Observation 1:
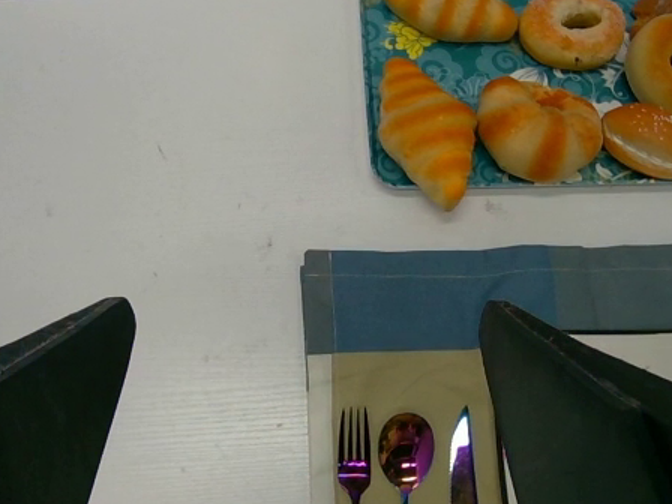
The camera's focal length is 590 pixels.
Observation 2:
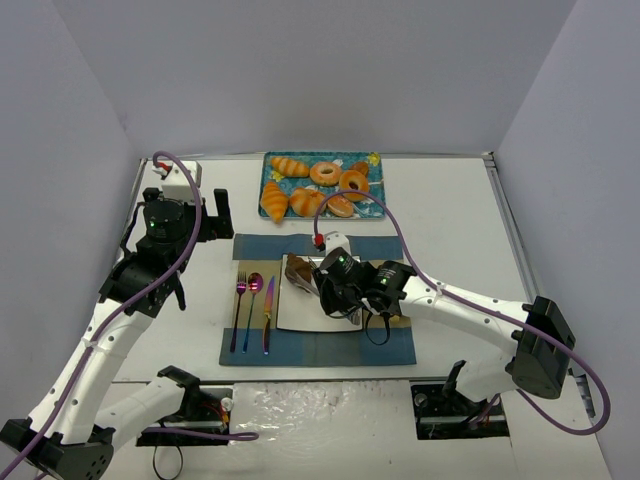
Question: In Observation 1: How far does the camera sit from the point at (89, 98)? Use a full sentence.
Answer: The camera is separated from the point at (89, 98) by 54.2 cm.

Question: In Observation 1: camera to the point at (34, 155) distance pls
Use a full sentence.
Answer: The distance between the lens and the point at (34, 155) is 51.8 cm.

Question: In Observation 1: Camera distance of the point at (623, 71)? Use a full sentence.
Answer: From where the picture was taken, the point at (623, 71) is about 55.4 cm away.

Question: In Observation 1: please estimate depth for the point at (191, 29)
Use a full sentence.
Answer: From the look of it, the point at (191, 29) is 57.4 cm from the camera.

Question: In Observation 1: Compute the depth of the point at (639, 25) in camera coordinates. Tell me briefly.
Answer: The scene depth at the point at (639, 25) is 53.7 cm.

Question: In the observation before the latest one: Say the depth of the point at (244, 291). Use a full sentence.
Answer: From the lens, the point at (244, 291) is about 47.1 cm away.

